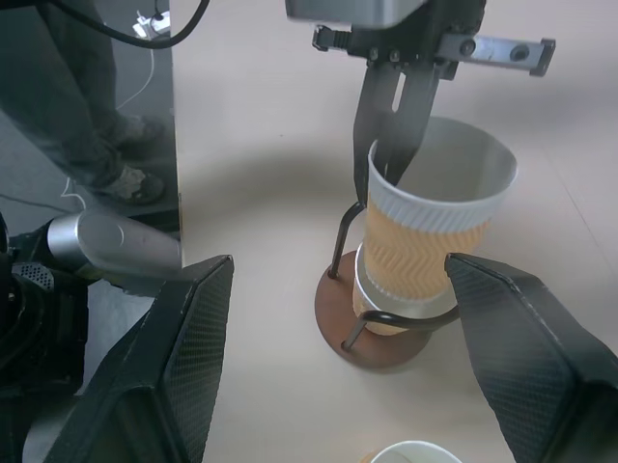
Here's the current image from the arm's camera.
By my estimate, the point at (505,389) is 7.5 cm from the camera.
By my estimate, the point at (395,426) is 29.6 cm from the camera.
By my estimate, the point at (392,157) is 19.6 cm from the camera.
By my estimate, the point at (571,172) is 41.0 cm from the camera.
By my estimate, the point at (69,287) is 42.6 cm from the camera.
By my estimate, the point at (502,60) is 15.8 cm from the camera.
The point at (292,257) is at a depth of 35.7 cm.
